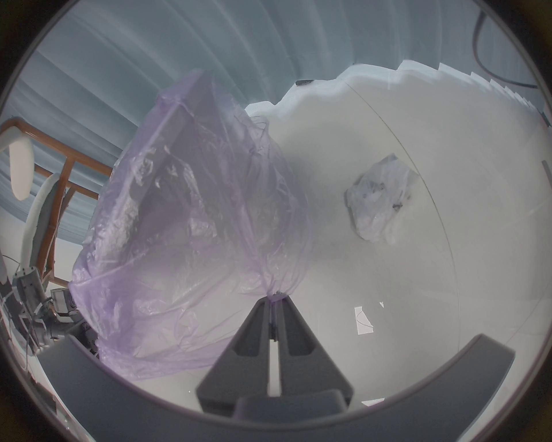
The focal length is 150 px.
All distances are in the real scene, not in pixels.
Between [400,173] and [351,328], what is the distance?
206 mm

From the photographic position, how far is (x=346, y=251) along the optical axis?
21.6cm

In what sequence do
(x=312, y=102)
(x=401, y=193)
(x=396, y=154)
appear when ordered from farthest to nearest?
(x=312, y=102) > (x=396, y=154) > (x=401, y=193)

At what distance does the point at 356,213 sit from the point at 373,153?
0.14 metres

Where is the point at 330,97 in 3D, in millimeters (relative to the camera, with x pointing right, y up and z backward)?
(160, 360, -336)

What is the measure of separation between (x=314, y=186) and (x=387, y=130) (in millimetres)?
216

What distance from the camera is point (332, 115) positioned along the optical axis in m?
0.31

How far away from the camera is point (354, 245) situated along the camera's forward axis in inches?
8.41

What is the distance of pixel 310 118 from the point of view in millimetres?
336

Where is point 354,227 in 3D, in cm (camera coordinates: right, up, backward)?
(12.9, -1.0, -22.3)

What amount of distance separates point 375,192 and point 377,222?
0.132 feet

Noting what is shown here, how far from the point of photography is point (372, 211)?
182 mm

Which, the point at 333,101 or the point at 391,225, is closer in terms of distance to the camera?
the point at 391,225

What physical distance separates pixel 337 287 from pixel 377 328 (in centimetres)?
8.1

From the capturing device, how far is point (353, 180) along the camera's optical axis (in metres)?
0.25

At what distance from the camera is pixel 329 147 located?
28.9 cm

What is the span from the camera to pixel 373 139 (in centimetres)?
25.1

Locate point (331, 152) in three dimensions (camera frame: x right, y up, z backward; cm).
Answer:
(11.8, 14.5, -28.3)

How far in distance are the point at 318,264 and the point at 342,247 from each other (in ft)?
0.15

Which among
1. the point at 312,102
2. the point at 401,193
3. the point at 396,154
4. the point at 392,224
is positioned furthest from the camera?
the point at 312,102

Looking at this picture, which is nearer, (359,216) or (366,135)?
(359,216)

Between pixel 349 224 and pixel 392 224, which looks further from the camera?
pixel 349 224

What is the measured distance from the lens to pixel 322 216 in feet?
0.83
